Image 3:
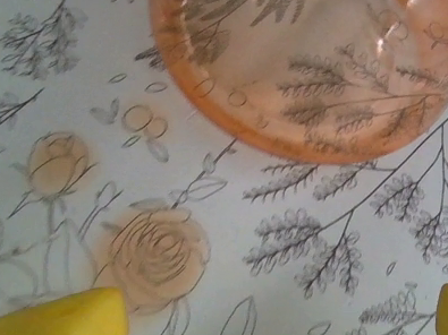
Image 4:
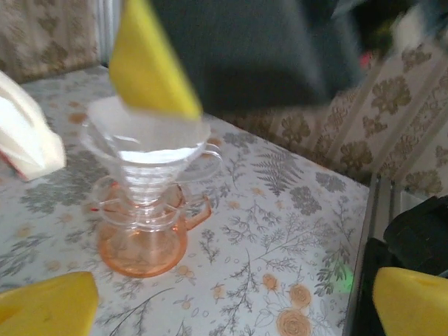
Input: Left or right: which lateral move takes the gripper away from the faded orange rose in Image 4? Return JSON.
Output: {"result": "left"}
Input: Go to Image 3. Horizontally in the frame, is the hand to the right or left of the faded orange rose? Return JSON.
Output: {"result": "right"}
